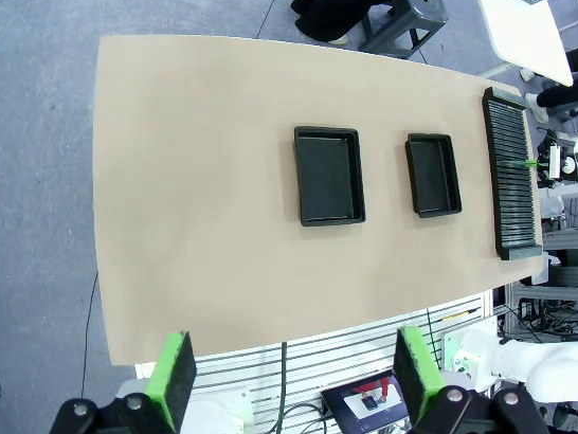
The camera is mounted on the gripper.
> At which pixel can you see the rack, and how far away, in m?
[513, 187], 0.948 meters
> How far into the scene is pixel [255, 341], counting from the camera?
approximately 0.672 meters
